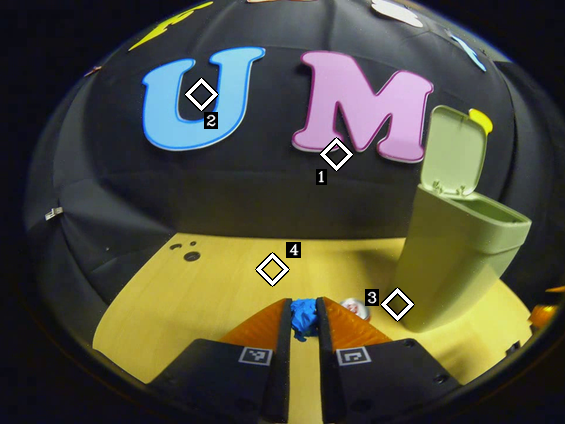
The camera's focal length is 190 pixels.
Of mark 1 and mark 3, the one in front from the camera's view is mark 3.
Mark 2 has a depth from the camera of 13.3 inches.
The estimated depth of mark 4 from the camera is 19.0 inches.
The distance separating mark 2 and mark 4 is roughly 21.3 inches.
